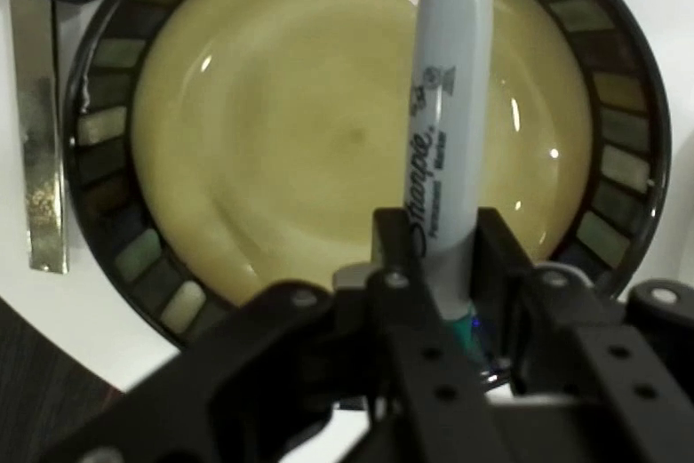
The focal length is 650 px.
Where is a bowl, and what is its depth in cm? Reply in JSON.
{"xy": [237, 90], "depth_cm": 25.2}
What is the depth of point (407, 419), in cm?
8.4
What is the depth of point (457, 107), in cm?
14.6
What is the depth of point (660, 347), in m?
0.116
